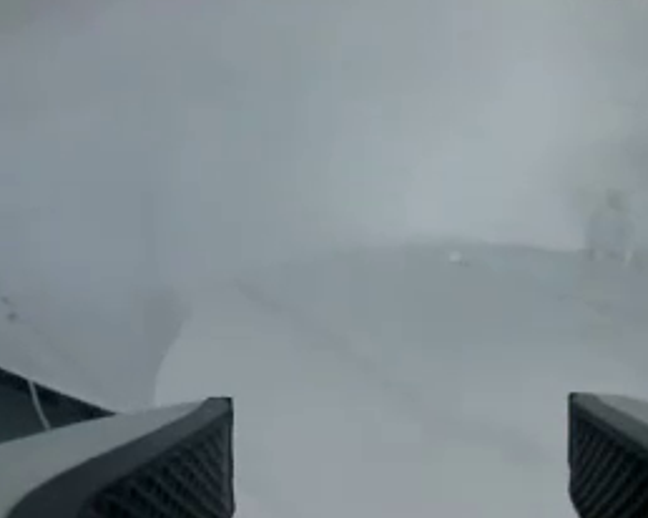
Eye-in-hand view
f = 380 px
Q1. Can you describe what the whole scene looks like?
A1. The view is very foggy and washed out, mostly pale grey and white with few clear details. A smooth, pale area fills the lower middle, and two gripper fingers with dark, textured pads reach in from the bottom left and bottom right.

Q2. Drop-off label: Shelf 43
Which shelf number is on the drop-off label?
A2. The drop-off label says shelf 43.

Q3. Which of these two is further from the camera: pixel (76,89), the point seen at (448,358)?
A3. Pixel (76,89)

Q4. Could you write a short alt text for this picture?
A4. A hazy, pale grey view from a robot gripper, with dark ridged fingertips at the bottom corners.

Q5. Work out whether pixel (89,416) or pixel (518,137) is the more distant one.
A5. Pixel (89,416)

